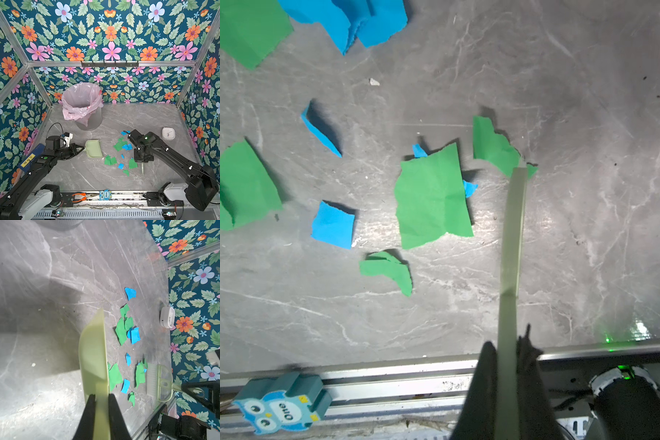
| closest to lens, the spot at pixel (x=506, y=300) or the spot at pixel (x=312, y=294) | The spot at pixel (x=506, y=300) |
| the spot at pixel (x=463, y=33) distance from viewpoint | 151 mm |
| the spot at pixel (x=463, y=33)–the spot at pixel (x=583, y=263) distance | 185 mm |
| lens-to-spot at pixel (x=359, y=235) distance | 219 mm |
| estimated depth of the spot at pixel (x=383, y=185) | 199 mm |
